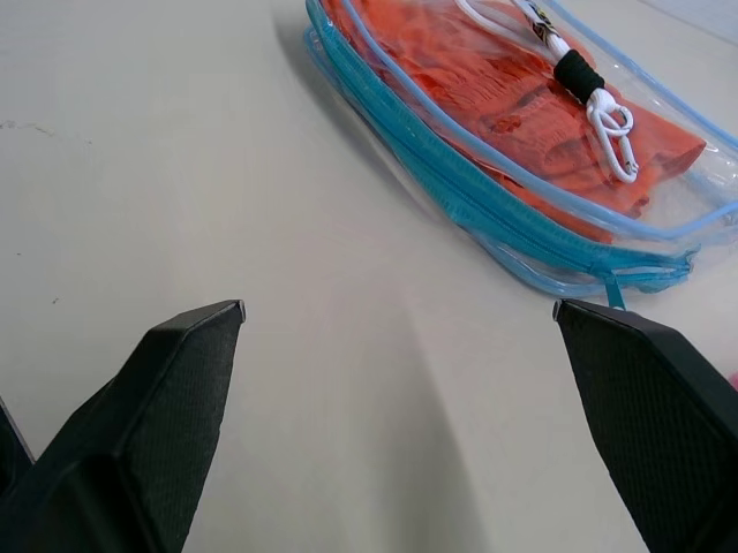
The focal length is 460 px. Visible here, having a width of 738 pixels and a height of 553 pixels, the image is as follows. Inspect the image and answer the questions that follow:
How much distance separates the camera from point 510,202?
18.1 cm

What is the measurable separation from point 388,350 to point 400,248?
0.049 metres

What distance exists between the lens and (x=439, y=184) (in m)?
0.200

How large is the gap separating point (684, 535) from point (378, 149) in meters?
0.194

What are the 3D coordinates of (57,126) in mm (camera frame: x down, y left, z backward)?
(-64, 129, -190)

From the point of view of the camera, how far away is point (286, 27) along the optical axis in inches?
11.45

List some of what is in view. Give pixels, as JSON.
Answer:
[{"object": "pouch", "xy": [542, 174]}]

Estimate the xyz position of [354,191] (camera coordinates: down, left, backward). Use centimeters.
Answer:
(-3.7, 0.4, -20.1)

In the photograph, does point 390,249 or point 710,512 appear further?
point 390,249

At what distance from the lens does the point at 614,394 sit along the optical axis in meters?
0.077

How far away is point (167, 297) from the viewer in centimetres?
14.6

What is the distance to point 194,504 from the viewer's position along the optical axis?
7.3 cm

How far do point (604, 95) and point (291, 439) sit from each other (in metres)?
0.209

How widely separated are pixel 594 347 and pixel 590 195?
130 mm

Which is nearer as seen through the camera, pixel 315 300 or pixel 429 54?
pixel 315 300

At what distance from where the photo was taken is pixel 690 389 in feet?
0.200

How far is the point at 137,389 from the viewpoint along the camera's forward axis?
0.201ft
